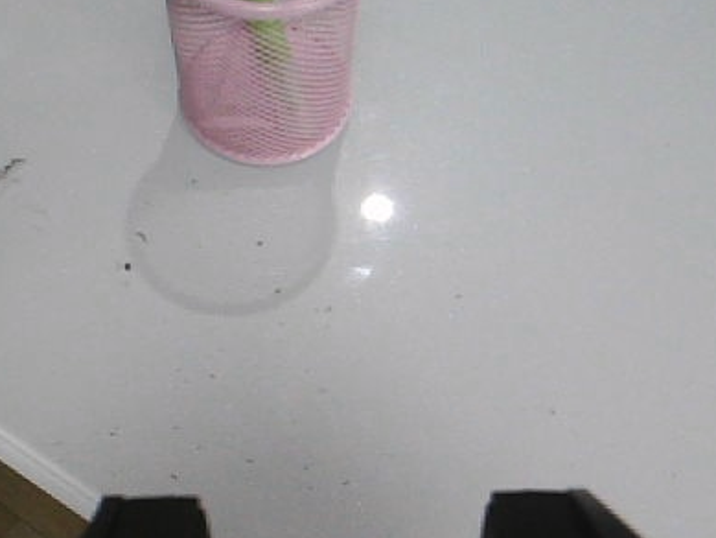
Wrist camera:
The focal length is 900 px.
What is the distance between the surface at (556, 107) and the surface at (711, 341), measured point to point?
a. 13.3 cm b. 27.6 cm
a.
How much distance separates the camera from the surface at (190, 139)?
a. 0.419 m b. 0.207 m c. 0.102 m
a.
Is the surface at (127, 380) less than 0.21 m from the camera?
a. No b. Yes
a.
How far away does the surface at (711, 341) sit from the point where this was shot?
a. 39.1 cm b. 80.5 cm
a.
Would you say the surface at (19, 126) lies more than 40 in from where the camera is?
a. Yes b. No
b.
